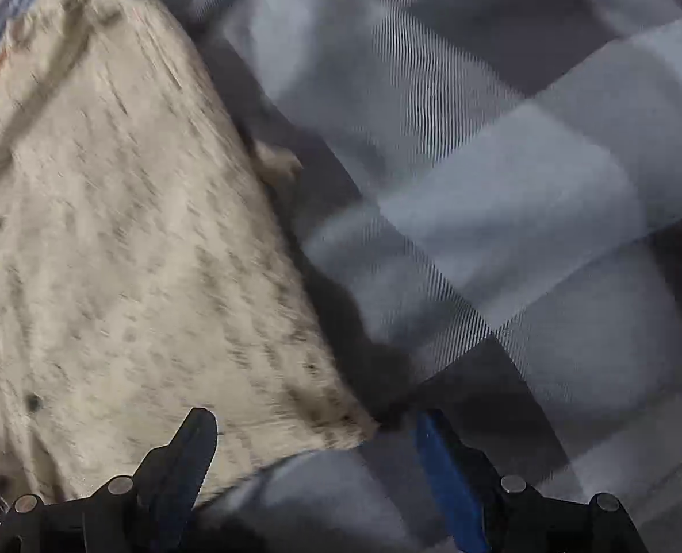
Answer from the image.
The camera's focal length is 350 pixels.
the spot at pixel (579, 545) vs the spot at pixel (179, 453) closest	The spot at pixel (579, 545)
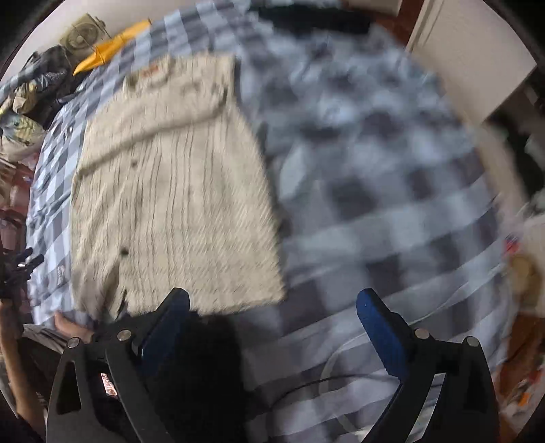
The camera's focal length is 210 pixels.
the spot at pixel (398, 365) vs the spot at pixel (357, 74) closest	The spot at pixel (398, 365)
